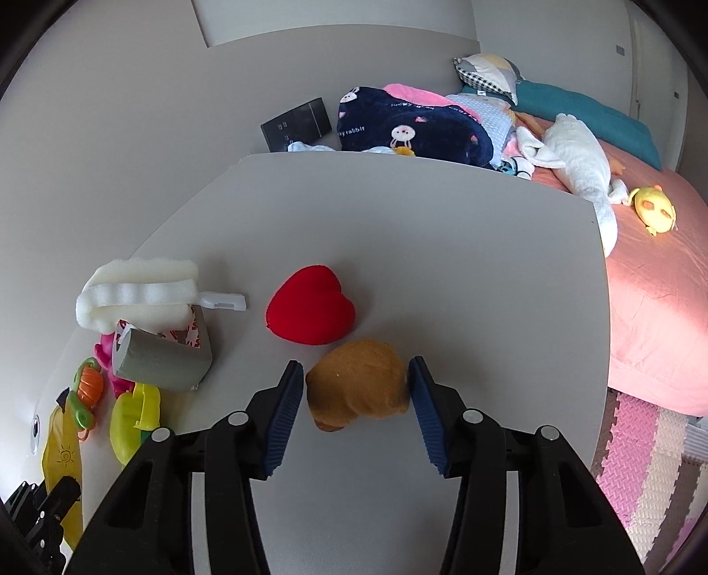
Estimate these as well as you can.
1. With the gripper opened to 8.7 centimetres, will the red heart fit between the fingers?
Yes
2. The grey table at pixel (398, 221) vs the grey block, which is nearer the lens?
The grey block
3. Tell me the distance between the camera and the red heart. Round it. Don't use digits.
Fourteen centimetres
